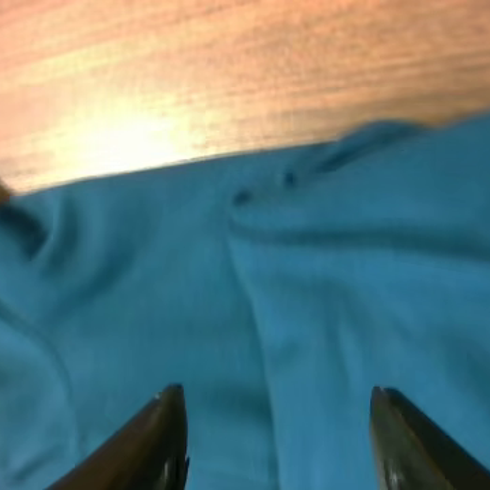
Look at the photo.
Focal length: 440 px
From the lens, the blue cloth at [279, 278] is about 0.205 m away.
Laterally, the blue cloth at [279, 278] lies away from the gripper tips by 0.005 m to the left.
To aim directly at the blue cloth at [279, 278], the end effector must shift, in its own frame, down.
